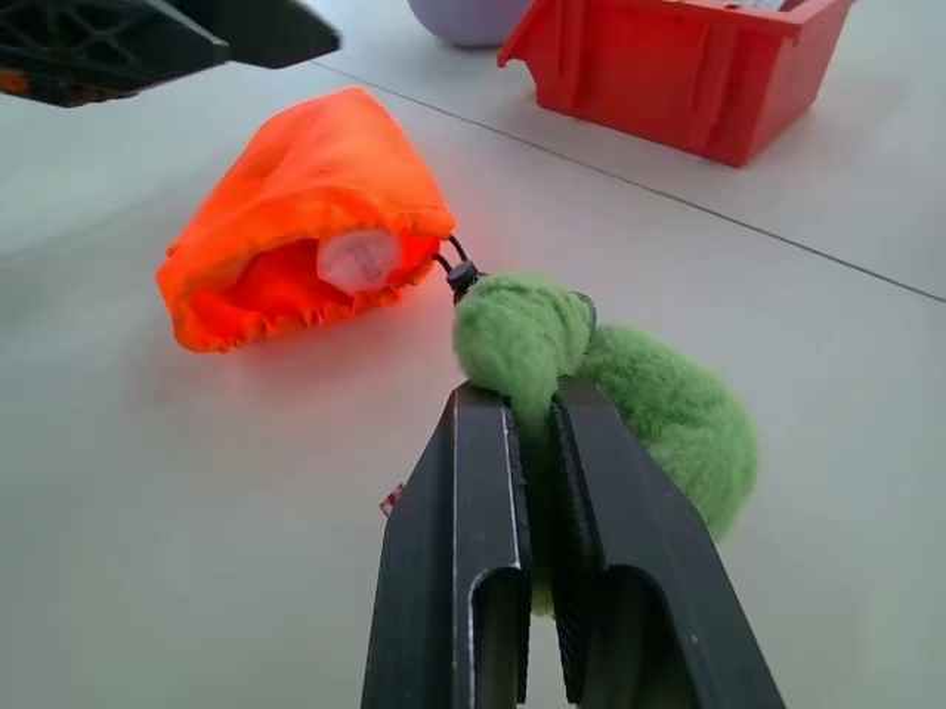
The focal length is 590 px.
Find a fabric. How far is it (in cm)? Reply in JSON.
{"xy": [330, 169], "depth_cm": 24.2}
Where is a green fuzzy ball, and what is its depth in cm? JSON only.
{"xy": [523, 331], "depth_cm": 8.4}
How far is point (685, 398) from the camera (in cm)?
9.7
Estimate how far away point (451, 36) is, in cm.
45.9
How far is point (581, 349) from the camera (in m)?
0.10
